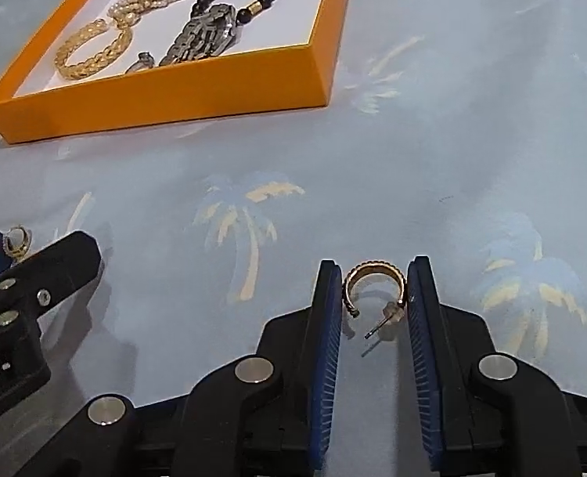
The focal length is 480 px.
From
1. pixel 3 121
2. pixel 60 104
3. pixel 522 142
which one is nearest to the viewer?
pixel 522 142

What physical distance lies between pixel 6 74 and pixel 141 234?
0.548 feet

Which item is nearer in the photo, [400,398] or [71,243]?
[400,398]

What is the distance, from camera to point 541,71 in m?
0.167

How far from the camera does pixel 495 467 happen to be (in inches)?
2.68

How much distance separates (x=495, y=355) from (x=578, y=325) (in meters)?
0.053

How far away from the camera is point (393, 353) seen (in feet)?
0.435

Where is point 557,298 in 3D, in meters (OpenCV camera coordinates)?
(0.074, 0.019, 0.123)

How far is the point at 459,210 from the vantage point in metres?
0.148

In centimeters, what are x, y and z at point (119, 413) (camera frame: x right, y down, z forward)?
(-2.9, 2.9, 7.3)

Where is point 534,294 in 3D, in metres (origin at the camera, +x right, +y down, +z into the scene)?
(0.068, 0.018, 0.126)

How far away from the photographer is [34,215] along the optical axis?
216mm

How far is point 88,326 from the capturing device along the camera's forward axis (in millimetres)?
171

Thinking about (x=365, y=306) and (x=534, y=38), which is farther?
(x=534, y=38)

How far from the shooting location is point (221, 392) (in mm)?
79

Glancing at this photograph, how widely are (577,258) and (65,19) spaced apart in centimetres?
34.1

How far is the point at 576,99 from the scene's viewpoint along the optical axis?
15.4cm

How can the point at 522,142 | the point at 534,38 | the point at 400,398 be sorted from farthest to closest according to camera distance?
the point at 534,38, the point at 522,142, the point at 400,398

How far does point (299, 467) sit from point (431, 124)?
5.38 inches

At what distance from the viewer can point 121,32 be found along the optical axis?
0.278 meters

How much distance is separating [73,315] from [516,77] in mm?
199

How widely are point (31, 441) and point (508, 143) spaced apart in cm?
20.5
